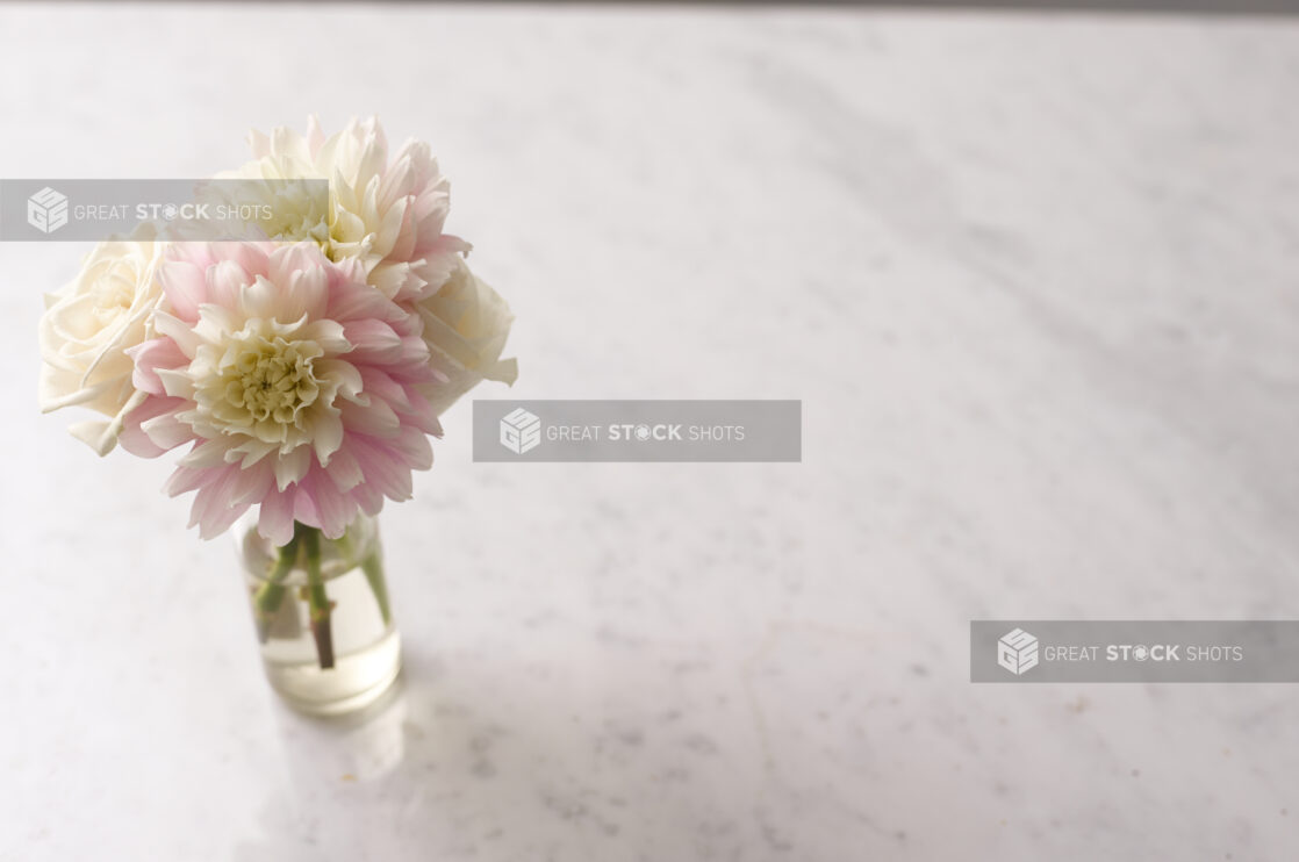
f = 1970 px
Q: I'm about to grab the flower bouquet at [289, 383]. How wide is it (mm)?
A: Close to 146 millimeters.
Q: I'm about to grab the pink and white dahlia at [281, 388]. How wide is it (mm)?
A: Close to 99 millimeters.
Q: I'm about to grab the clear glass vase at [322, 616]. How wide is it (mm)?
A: Close to 50 millimeters.
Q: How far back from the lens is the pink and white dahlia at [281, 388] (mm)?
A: The pink and white dahlia at [281, 388] sits about 588 millimeters away.
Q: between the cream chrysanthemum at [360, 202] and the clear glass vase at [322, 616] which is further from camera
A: That's the clear glass vase.
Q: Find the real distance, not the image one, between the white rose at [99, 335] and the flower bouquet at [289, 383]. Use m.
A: It comes to 0.067 meters.
